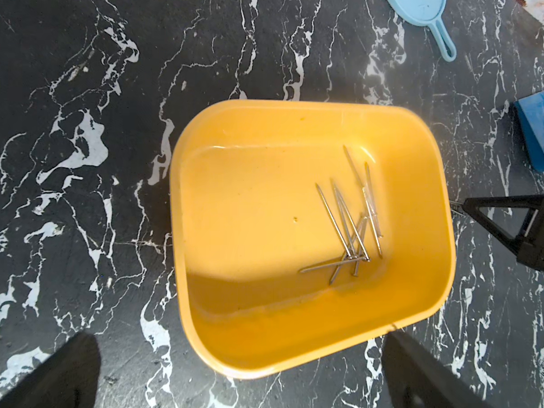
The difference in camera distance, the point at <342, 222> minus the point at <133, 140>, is 90 mm.
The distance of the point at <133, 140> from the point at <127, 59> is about 61 mm.
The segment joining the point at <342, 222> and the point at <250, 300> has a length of 116 mm.
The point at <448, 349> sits 373 mm from the camera.
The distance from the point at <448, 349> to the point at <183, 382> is 299 mm.
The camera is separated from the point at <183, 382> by 231 mm.
